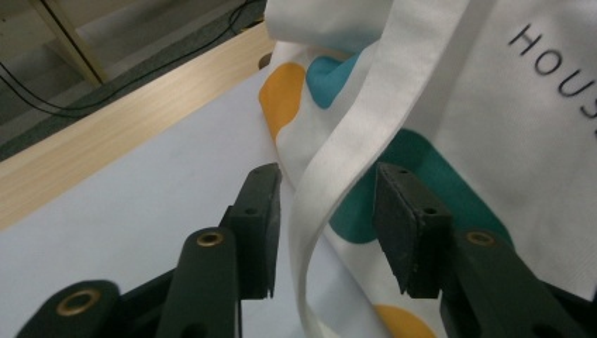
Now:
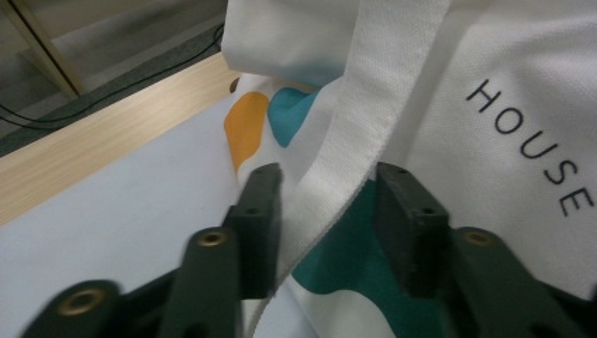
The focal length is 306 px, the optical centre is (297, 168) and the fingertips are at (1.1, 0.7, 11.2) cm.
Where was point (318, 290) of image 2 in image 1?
[358, 240]
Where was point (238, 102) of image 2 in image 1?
[273, 74]
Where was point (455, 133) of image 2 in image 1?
[496, 76]
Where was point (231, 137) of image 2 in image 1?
[267, 107]
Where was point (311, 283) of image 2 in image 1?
[350, 233]
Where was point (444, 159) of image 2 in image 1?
[485, 103]
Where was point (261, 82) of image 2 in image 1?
[296, 53]
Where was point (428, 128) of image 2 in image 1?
[470, 74]
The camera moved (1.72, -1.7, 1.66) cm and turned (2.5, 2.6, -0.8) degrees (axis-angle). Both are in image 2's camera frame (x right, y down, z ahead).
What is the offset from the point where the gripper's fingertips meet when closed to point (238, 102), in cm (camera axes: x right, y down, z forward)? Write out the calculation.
Match in image 1: (273, 74)
Lens distortion: small
Without the rotation = (273, 74) rotated by (-2.5, -2.6, 0.8) degrees = (261, 88)
Disparity in x = 261 - 238 = 23 px
Pixels from centre = 261 - 297 = -36 px
Depth = (focal length · move right - pixels from centre · move ahead) / disparity = (306 · 1.72 - (-36) · 1.66) / 23 = (526.32 - (-59.76)) / 23 = 586.08 / 23 = 25.5 cm
Right of the camera = (x - centre x) · depth / focal length = (238 - 297) · 25.5 / 306 = -4.9 cm
Down from the camera = (y - centre y) · depth / focal length = (102 - 168) · 25.5 / 306 = -5.5 cm
From the fingertips = (right, down, depth) - fingertips = (-4.9, -5.5, 25.5) - (1.1, 0.7, 11.2) = (-6.0, -6.2, 14.3) cm
Between the fingers? no
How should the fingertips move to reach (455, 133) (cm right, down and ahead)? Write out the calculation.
Match in image 1: (496, 76)
Lens distortion: small
Without the rotation = (496, 76) rotated by (-2.5, -2.6, 0.8) degrees = (476, 95)
Disparity in y = 95 - 133 = -38 px
Pixels from centre = 95 - 168 = -73 px
Depth = (focal length · move down - pixels from centre · move ahead) / disparity = (306 · (-1.7) - (-73) · 1.66) / (-38) = (-520.2 - (-121.18)) / (-38) = -399.02 / (-38) = 10.5 cm
Right of the camera = (x - centre x) · depth / focal length = (455 - 297) · 10.5 / 306 = 5.4 cm
Down from the camera = (y - centre y) · depth / focal length = (133 - 168) · 10.5 / 306 = -1.2 cm
From the fingertips = (right, down, depth) - fingertips = (5.4, -1.2, 10.5) - (1.1, 0.7, 11.2) = (4.3, -1.9, -0.7) cm
Between the fingers? no
